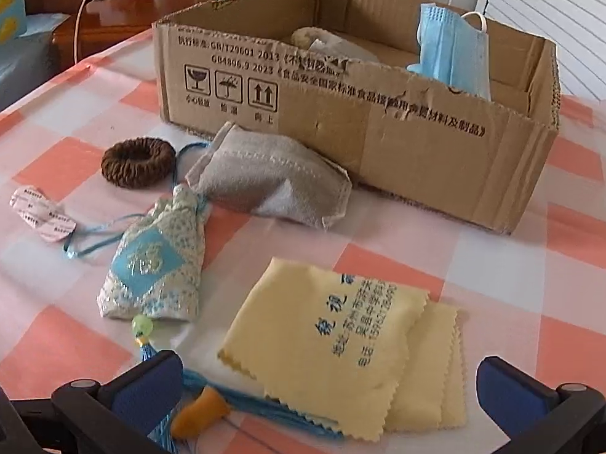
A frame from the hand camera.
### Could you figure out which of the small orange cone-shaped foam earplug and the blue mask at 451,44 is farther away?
blue mask

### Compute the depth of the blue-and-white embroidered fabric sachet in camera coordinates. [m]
0.192

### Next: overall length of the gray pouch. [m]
0.090

